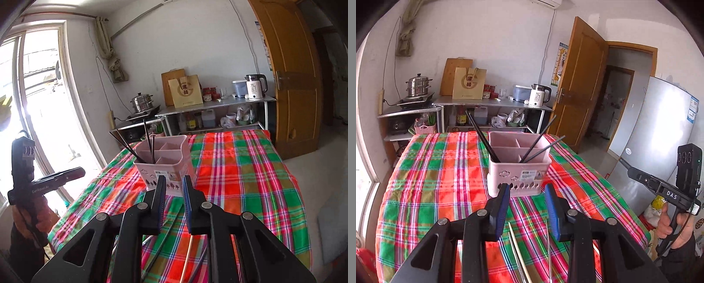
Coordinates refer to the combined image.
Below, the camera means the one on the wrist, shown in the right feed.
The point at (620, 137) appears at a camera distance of 239.7cm.
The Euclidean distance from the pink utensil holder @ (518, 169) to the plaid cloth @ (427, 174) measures 27.9cm.
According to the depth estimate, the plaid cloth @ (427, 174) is 31.3cm from the camera.
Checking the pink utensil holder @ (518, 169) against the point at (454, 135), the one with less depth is the pink utensil holder @ (518, 169).
